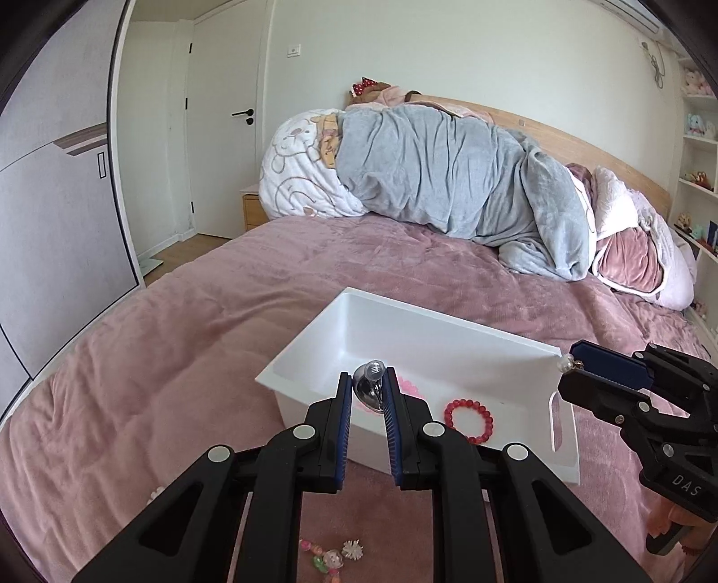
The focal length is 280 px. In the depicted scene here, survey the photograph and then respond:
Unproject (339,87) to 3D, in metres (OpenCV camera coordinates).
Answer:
(-0.123, -1.207, 1.135)

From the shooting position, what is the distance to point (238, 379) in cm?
31.2

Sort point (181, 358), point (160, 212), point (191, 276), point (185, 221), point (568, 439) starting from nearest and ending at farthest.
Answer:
point (568, 439) → point (181, 358) → point (191, 276) → point (160, 212) → point (185, 221)

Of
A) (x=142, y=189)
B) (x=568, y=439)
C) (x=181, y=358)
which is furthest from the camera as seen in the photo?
(x=142, y=189)

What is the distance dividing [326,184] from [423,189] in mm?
284

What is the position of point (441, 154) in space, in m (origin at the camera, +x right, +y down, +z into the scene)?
(0.237, -0.464, 0.704)

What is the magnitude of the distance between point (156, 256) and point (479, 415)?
238.8 cm

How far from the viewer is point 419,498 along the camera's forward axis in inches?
8.58

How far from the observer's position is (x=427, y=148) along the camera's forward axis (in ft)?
2.313

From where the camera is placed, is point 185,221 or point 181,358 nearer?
point 181,358

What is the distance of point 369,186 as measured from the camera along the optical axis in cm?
75.4

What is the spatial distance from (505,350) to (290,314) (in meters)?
0.317

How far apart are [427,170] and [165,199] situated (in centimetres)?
212.5

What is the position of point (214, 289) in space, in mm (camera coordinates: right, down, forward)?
(-259, -36, 435)

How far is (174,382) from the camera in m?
0.286

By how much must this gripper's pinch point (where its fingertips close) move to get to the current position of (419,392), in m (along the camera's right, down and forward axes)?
(0.075, 0.073, 0.211)

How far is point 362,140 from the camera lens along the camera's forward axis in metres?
0.707

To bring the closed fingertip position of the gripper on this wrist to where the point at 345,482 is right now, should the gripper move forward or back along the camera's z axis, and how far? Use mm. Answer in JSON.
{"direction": "forward", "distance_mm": 100}

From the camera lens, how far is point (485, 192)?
0.708m

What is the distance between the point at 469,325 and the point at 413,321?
0.068 meters

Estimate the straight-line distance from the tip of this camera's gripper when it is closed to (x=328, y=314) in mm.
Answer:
193

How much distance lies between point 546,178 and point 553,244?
0.188 meters

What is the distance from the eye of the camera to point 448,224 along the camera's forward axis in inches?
31.40

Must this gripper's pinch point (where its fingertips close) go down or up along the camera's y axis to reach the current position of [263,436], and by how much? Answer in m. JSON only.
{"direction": "down", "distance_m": 0.099}

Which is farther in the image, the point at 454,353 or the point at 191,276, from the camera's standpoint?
the point at 191,276

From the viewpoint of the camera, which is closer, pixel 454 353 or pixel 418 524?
pixel 418 524

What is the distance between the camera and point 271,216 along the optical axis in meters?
0.835
